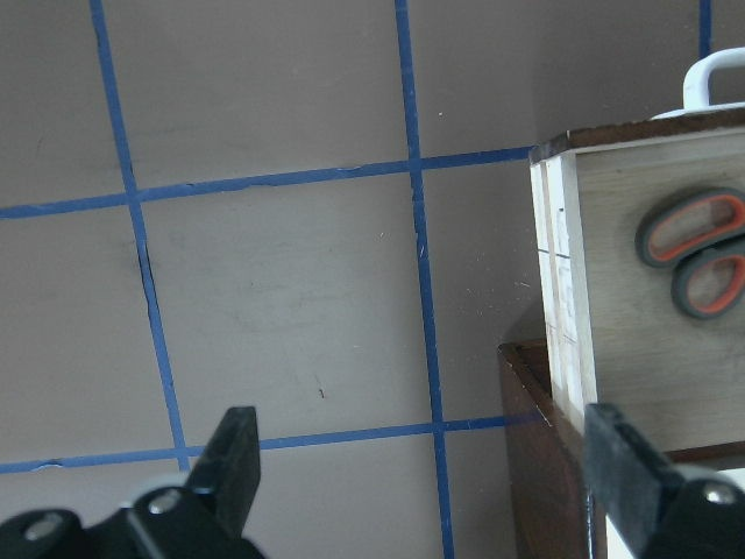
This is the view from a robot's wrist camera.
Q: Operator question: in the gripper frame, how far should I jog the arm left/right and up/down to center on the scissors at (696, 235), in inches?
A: right 7.1 / up 1.1
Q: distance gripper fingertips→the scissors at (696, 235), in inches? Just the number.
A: 10.5
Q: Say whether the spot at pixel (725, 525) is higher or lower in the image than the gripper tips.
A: lower
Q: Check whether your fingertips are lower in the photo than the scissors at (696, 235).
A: yes
